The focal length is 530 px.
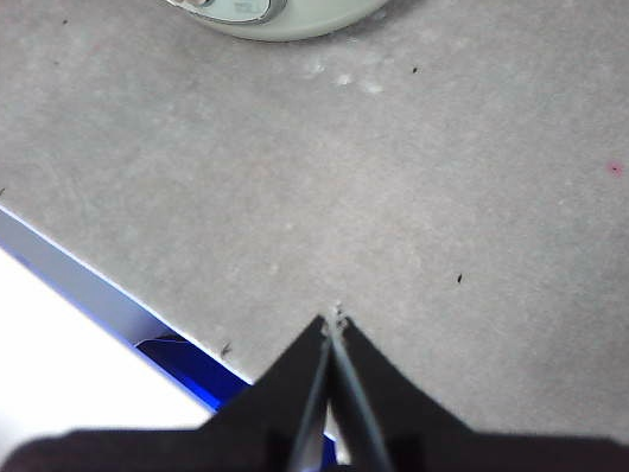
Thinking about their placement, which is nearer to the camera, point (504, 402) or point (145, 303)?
point (504, 402)

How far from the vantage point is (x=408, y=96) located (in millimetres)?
399

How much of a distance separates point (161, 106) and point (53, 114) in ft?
0.286

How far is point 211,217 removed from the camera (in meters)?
0.390

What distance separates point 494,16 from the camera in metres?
0.410

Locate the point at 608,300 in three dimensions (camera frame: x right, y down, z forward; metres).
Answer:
(0.186, 0.041, 0.334)

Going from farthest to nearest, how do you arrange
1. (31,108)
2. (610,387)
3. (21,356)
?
(31,108)
(21,356)
(610,387)

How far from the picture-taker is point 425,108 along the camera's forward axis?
15.51 inches

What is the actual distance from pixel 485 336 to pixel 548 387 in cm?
4.6

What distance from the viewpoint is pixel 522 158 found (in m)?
0.371

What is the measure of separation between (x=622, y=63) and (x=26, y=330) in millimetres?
463

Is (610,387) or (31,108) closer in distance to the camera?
(610,387)

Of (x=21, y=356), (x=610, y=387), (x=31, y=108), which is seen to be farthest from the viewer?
(x=31, y=108)

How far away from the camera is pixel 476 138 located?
38.1 centimetres

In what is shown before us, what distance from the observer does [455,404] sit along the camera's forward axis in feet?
1.082

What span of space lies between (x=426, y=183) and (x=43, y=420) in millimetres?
299

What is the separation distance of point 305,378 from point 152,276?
306mm

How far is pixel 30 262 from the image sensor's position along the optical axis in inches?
15.78

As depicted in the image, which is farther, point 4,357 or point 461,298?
point 4,357

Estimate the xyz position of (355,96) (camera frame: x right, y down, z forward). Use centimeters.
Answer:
(3.1, -10.7, 40.5)

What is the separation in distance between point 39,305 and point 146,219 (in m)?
0.092

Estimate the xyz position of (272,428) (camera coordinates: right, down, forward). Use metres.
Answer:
(-0.006, 0.028, 0.078)

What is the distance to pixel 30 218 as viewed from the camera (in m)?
0.406
